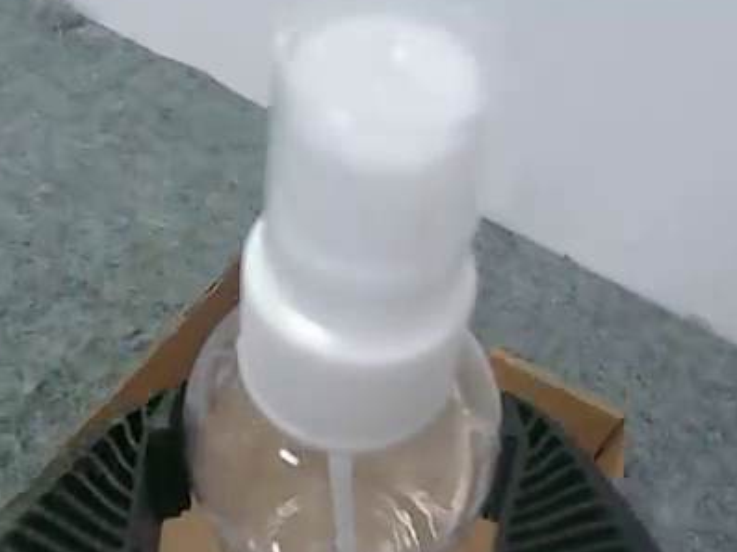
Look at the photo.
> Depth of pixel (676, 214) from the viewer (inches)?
16.9 inches.
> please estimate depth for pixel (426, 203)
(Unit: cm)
7.3 centimetres.
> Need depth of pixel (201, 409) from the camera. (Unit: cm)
11.6 centimetres.
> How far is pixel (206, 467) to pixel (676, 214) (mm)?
366 millimetres.
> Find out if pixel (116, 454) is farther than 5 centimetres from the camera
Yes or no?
Yes.
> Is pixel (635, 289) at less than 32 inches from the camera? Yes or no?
Yes.
